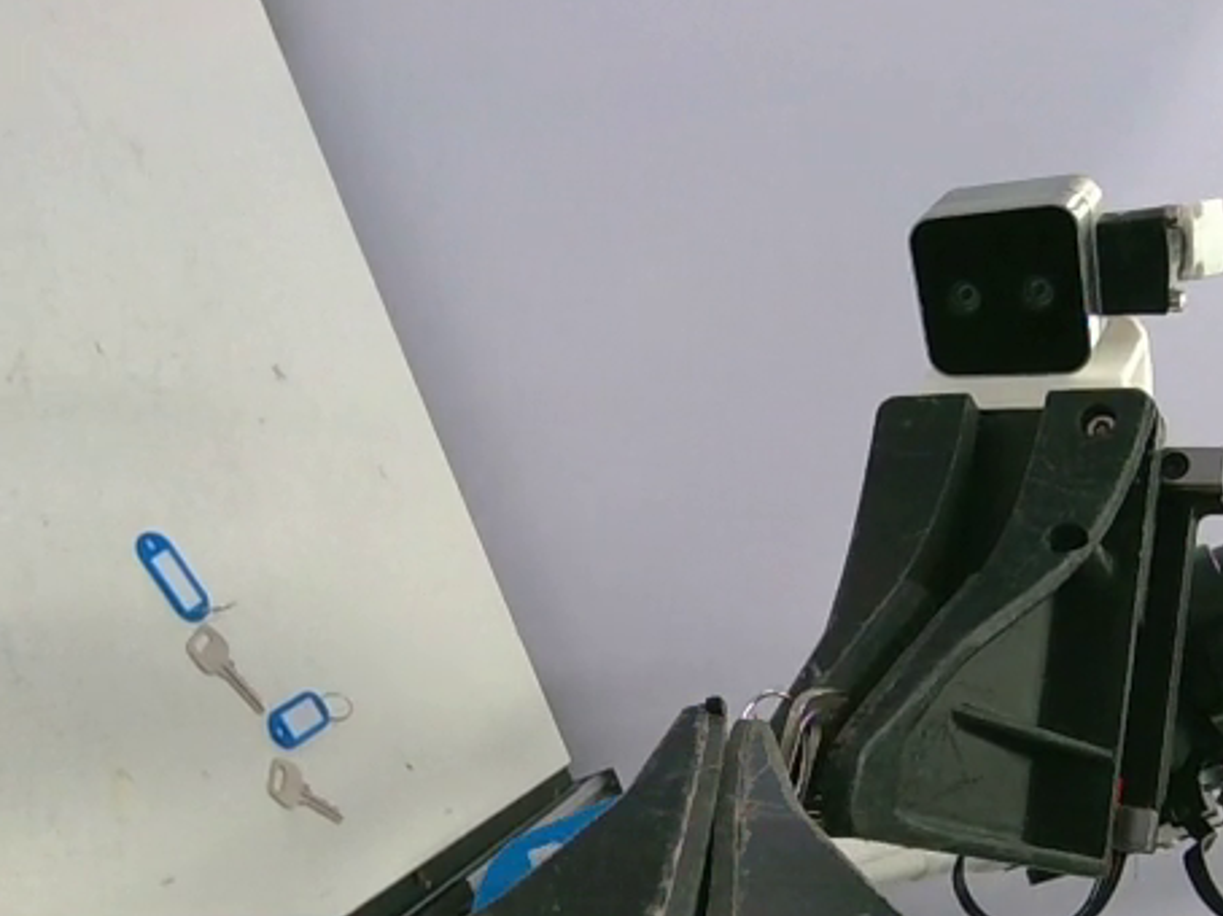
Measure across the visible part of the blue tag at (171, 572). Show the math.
Actual size: about 4.7 cm
Edge pixels: (146, 534), (201, 617)
Size in pixels = sqrt((201 - 146)^2 + (617 - 534)^2) = 100 px
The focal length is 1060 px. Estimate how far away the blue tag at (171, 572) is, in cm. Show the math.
Depth = focal length * actual size / size in pixels = 1060 * 4.7 / 100 = 49.8 cm
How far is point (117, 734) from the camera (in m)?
0.451
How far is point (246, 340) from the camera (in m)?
0.646
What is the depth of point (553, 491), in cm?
88.6
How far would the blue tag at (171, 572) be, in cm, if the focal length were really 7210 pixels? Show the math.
Depth = focal length * actual size / size in pixels = 7210 * 4.7 / 100 = 338.9 cm
